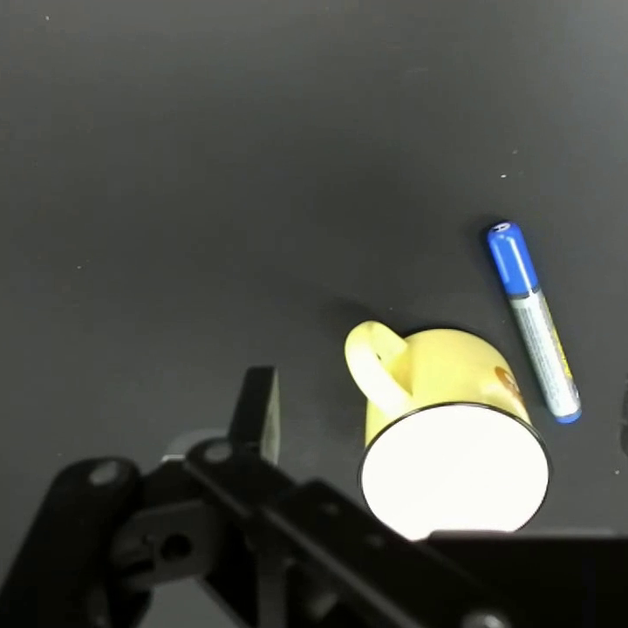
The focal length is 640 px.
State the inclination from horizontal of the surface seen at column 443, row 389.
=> 87 deg
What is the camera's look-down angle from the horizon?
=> 62 deg
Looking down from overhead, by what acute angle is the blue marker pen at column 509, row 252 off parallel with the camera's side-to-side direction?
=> 64 deg
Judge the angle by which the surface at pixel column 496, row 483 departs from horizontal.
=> 7 deg
